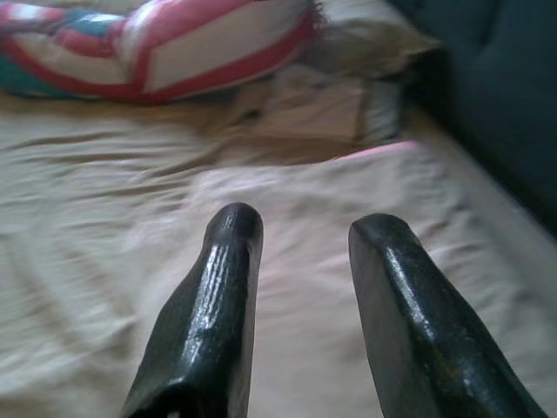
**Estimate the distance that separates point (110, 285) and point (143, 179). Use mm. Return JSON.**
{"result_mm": 213}

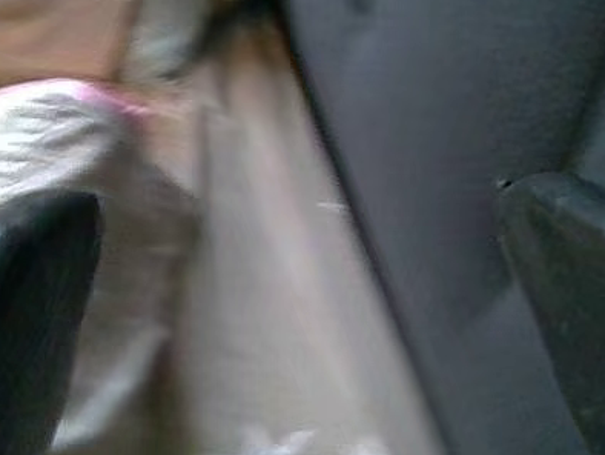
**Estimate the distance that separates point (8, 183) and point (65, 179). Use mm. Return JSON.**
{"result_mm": 31}

